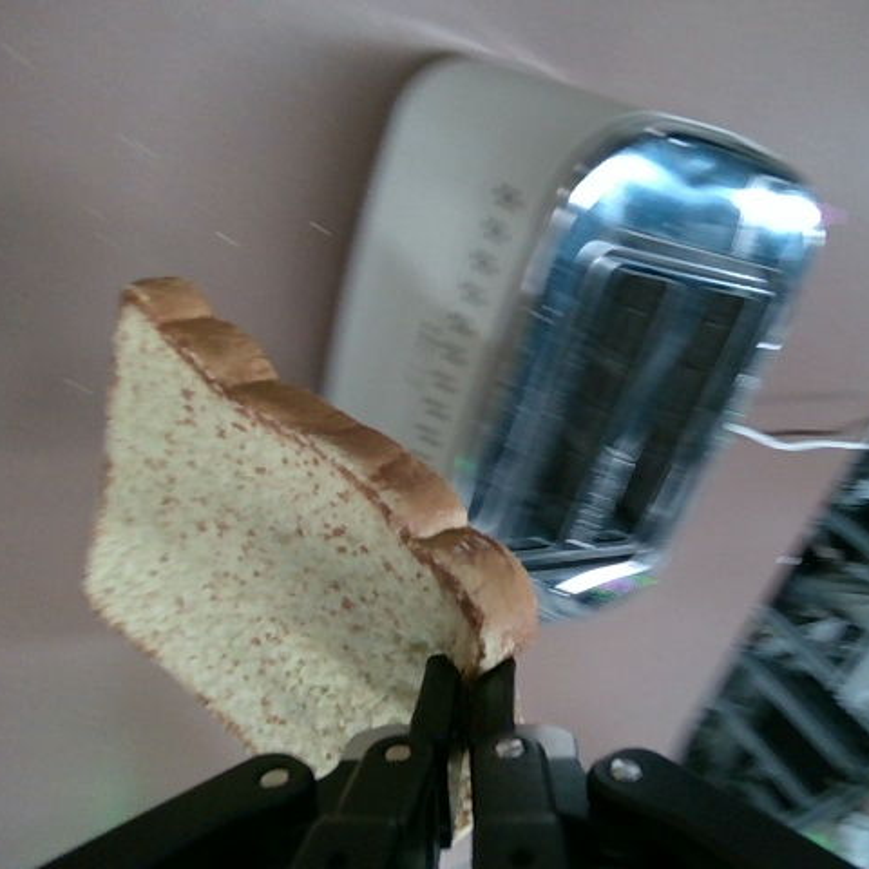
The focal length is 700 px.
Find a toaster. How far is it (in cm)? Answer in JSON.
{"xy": [578, 263], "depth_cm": 25.3}
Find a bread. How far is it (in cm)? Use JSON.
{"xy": [281, 553], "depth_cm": 17.6}
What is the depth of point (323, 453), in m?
0.160
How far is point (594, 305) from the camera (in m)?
0.268
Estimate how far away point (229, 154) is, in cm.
33.9
